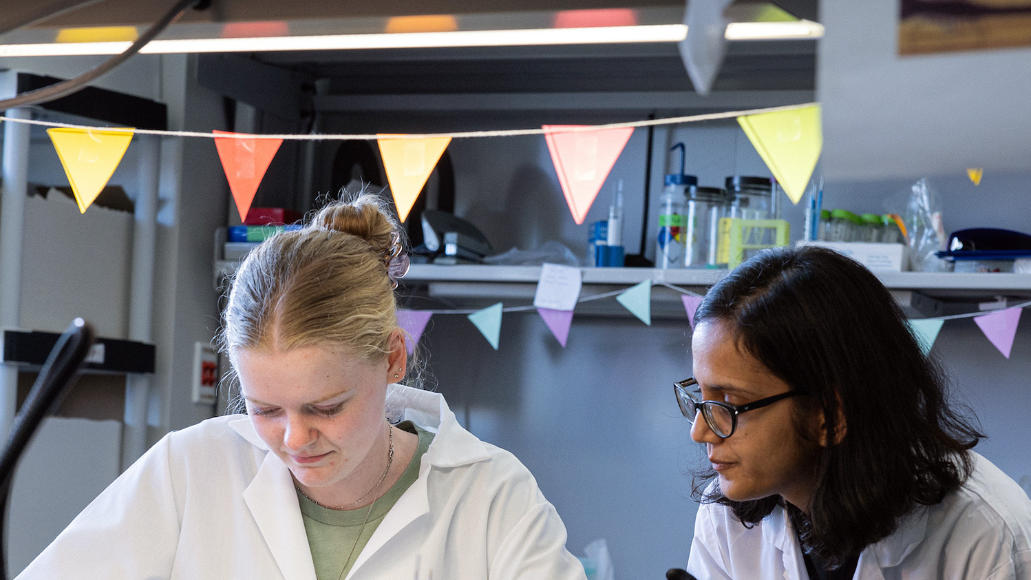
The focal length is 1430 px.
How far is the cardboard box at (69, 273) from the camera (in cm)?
344.3
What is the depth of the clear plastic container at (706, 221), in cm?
341.4
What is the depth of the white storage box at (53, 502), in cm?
335.2
